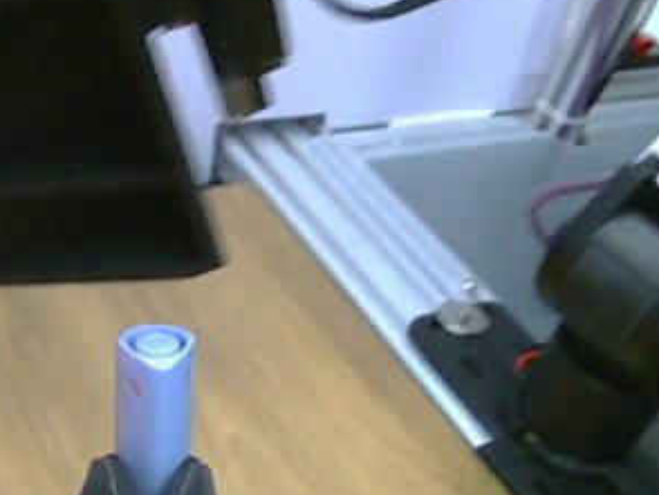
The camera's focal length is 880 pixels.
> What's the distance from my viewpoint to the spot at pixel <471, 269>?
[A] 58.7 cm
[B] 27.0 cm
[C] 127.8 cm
[A]
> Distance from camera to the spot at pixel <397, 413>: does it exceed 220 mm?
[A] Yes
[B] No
[A]
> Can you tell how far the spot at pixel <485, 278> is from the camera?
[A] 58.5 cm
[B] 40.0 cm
[A]
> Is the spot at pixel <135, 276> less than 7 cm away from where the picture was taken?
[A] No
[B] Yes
[A]
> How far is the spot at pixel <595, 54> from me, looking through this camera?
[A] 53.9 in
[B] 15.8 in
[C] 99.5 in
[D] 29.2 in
[D]
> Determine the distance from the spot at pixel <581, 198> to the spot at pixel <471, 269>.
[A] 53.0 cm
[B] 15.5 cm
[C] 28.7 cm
[B]
